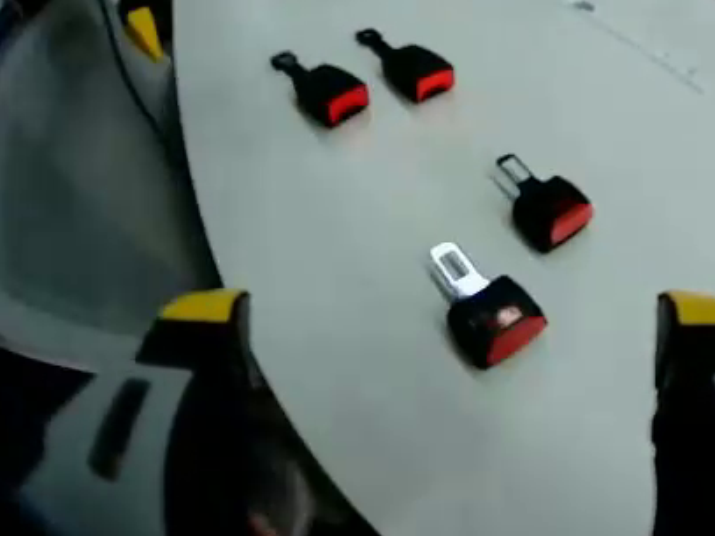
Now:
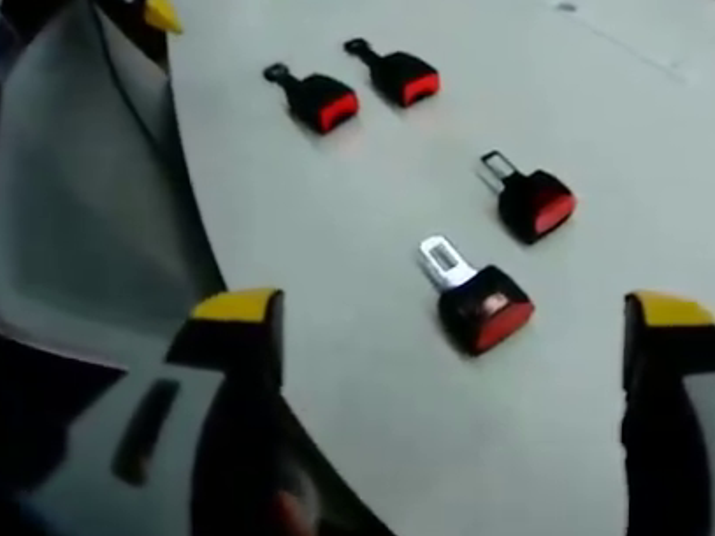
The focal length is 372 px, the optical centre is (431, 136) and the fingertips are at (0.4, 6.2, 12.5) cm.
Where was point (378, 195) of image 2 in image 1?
[387, 196]
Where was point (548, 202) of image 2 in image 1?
[565, 211]
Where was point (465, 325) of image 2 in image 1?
[476, 337]
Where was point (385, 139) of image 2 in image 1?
[396, 136]
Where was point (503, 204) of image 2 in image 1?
[517, 211]
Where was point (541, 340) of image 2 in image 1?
[553, 354]
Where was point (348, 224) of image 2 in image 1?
[355, 225]
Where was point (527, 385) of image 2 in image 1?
[537, 399]
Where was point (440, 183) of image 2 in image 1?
[451, 186]
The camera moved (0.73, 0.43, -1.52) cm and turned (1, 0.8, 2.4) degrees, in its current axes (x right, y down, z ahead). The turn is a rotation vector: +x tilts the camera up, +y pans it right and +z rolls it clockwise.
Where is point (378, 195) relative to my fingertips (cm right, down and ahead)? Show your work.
Same point in image 1: (387, 196)
Lens distortion: too large to triangulate
Estimated depth ≈ 30.8 cm
Right of the camera ≈ -4.5 cm
Down from the camera ≈ 5.0 cm
From the fingertips = (right, down, depth) - fingertips = (-4.5, 5.0, 30.8) - (0.4, 6.2, 12.5) = (-4.9, -1.2, 18.3) cm
Between the fingers? no
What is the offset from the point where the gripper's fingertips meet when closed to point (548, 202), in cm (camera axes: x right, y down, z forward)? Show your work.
Same point in image 1: (565, 211)
Lens distortion: too large to triangulate
Estimated depth ≈ 26.6 cm
Right of the camera ≈ 8.8 cm
Down from the camera ≈ 5.0 cm
From the fingertips = (right, down, depth) - fingertips = (8.8, 5.0, 26.6) - (0.4, 6.2, 12.5) = (8.4, -1.2, 14.1) cm
Between the fingers? no
